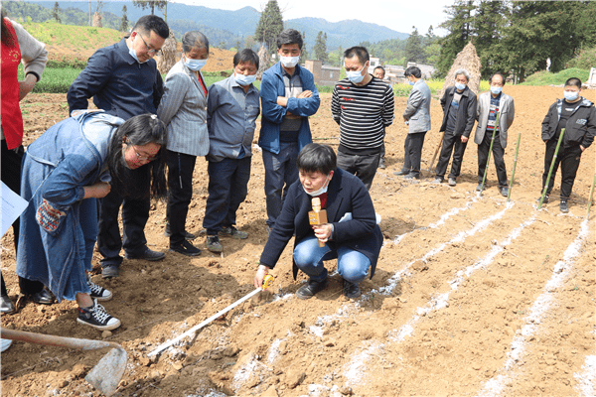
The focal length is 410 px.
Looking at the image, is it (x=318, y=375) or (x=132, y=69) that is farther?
(x=132, y=69)

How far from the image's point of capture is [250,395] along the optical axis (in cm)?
244

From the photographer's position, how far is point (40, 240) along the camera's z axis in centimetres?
258

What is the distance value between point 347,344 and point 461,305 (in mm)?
1114

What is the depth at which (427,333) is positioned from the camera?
2.96 meters

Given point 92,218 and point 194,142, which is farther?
point 194,142

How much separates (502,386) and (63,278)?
2782 millimetres

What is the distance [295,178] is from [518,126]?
9833mm

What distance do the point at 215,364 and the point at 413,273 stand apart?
202cm

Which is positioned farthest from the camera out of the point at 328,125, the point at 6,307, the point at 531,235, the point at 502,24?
the point at 502,24

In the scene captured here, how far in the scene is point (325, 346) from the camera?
2793 millimetres

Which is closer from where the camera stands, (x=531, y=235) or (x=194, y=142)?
(x=194, y=142)

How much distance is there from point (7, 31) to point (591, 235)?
605 centimetres

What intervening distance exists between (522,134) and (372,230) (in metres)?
9.82

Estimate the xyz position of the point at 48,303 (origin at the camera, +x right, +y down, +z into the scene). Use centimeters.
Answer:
(-184, 77, 303)

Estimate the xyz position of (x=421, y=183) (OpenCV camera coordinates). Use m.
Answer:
(2.07, -0.26, 6.89)

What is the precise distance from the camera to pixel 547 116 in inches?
229

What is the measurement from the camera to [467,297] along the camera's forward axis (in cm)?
344

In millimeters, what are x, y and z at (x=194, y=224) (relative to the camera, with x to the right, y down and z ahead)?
(-1195, 303, 4750)

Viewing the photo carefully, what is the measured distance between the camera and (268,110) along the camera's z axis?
4094 mm

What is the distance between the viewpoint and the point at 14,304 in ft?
9.95

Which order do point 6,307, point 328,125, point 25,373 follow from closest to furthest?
1. point 25,373
2. point 6,307
3. point 328,125

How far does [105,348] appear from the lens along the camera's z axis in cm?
270
